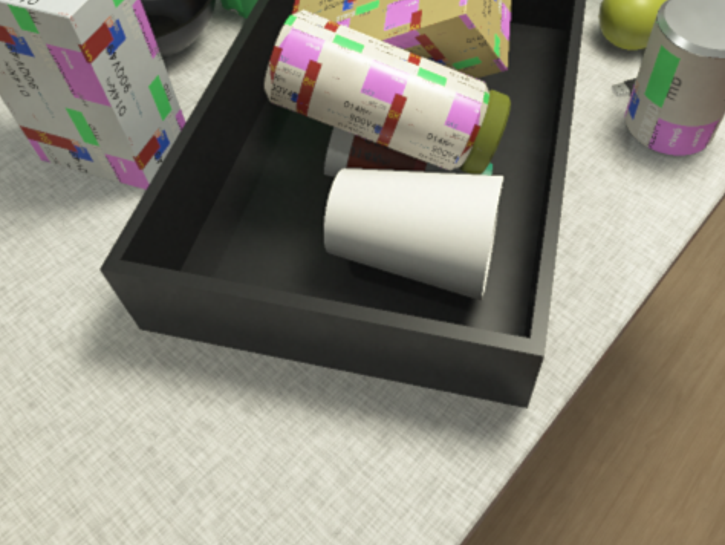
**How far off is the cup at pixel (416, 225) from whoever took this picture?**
approximately 42.9cm

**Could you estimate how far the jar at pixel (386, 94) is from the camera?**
approximately 42.3cm

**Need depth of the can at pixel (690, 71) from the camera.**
approximately 46.3cm

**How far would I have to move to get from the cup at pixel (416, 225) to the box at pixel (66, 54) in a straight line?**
approximately 24.3cm

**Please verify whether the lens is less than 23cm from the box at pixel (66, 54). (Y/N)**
N

